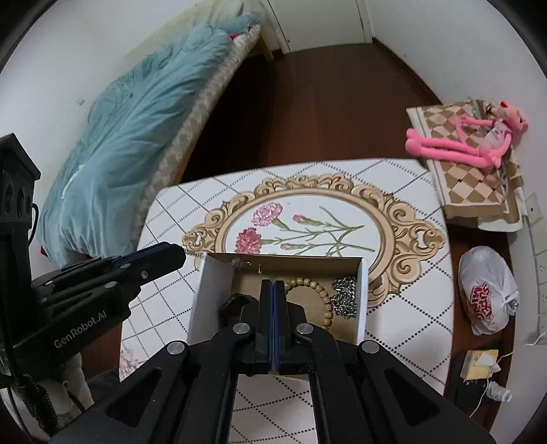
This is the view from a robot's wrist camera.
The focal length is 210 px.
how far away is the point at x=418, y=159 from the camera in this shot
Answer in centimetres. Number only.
51.9
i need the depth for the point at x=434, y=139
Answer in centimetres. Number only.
47.4
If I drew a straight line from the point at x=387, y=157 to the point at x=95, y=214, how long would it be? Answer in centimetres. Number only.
103.4
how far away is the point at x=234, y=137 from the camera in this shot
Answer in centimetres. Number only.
116.3
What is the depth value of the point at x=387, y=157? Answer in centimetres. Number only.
78.3
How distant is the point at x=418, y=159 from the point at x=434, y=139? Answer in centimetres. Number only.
9.6
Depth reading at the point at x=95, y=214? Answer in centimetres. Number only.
33.6
